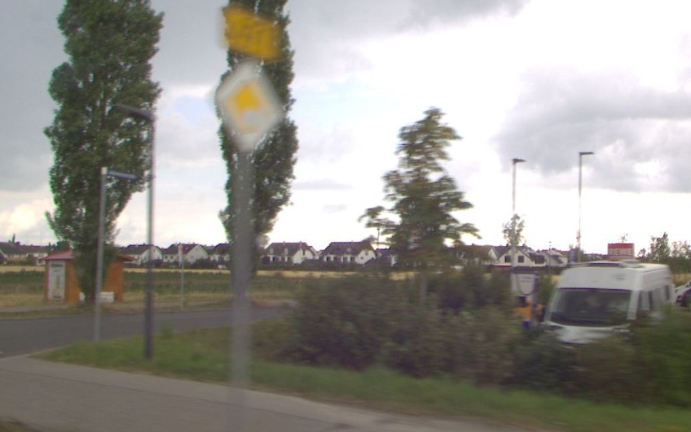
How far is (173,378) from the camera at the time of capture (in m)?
9.88

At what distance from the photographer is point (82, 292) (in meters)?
30.9

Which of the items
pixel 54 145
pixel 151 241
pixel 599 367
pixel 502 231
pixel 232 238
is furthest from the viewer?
pixel 502 231

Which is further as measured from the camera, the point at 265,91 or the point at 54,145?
the point at 54,145

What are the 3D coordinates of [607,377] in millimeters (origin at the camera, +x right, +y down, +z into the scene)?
(3930, 2321, 9450)

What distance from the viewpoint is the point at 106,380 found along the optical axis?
962 centimetres

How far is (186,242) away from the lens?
27840 millimetres

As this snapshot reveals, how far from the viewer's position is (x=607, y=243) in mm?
33912

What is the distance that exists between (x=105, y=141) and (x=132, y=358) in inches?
570

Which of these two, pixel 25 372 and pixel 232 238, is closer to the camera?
pixel 25 372

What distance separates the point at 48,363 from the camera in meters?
11.6

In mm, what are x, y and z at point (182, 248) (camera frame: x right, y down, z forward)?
(-6477, 1300, 27427)

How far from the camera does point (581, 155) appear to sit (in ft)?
112

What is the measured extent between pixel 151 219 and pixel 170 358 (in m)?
2.22

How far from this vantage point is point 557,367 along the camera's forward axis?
1123cm

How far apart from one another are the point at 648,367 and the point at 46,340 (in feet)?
42.2

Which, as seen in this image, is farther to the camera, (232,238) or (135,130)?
(232,238)

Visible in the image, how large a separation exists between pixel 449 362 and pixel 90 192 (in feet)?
54.9

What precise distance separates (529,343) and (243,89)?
10.1m

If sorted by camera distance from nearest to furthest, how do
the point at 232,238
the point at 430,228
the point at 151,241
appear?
the point at 151,241 < the point at 430,228 < the point at 232,238

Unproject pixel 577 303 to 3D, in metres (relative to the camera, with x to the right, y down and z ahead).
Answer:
(5.55, 2.00, 15.26)

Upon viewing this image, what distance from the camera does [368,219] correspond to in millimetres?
13795

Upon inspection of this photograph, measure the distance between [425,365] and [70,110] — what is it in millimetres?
17708
